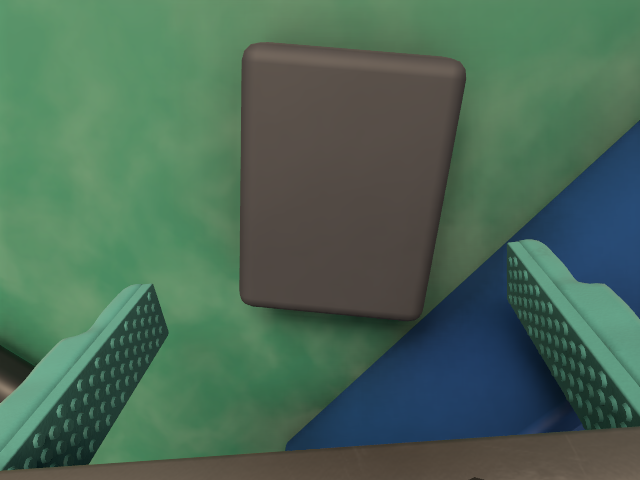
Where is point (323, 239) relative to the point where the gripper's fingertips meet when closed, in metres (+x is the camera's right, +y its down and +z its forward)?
(-0.001, -0.016, 0.024)

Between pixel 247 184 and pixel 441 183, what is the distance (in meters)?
0.069

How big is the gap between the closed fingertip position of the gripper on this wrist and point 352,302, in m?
0.036

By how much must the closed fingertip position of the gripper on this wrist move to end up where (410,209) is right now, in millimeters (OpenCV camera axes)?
(30, -27, 18)

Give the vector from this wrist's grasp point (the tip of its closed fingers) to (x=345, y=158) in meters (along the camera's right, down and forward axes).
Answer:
(0.007, -0.044, 0.012)

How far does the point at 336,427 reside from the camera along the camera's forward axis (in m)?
0.220

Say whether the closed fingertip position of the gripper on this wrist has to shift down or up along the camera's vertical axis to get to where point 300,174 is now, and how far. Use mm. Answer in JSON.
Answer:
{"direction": "up", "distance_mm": 39}

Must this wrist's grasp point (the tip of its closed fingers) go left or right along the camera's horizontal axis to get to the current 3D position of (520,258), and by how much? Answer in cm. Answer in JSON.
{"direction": "right", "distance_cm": 5.3}

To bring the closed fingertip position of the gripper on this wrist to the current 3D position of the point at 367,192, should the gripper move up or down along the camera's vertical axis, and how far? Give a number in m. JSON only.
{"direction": "up", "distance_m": 0.033}

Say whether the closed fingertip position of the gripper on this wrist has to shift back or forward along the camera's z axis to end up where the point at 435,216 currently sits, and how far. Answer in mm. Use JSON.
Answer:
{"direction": "forward", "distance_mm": 19}

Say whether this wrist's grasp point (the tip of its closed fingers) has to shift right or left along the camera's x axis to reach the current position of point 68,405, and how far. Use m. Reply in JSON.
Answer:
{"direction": "left", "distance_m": 0.059}

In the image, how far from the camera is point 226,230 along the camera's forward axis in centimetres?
21.0

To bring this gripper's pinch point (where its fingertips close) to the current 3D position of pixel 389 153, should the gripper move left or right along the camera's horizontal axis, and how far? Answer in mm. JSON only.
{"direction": "right", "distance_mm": 22}

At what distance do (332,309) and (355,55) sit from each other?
94 millimetres

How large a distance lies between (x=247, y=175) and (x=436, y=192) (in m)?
0.067

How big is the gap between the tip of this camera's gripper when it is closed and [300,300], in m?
0.037

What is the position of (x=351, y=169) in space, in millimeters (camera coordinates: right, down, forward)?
(11, -25, 165)

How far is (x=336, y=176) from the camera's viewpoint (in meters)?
0.166

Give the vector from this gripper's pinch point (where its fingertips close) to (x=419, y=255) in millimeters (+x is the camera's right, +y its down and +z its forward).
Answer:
(35, -10, 24)

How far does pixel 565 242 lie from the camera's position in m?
0.169
